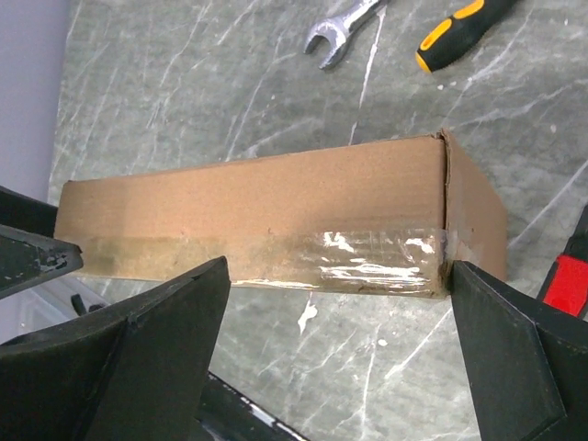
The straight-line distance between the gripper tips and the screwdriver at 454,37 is 23 cm.
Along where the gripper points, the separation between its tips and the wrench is 28 cm.
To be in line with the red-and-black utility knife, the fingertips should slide 15 cm right.
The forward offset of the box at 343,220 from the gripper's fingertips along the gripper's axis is 2 cm.
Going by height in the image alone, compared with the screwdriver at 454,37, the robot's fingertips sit lower.
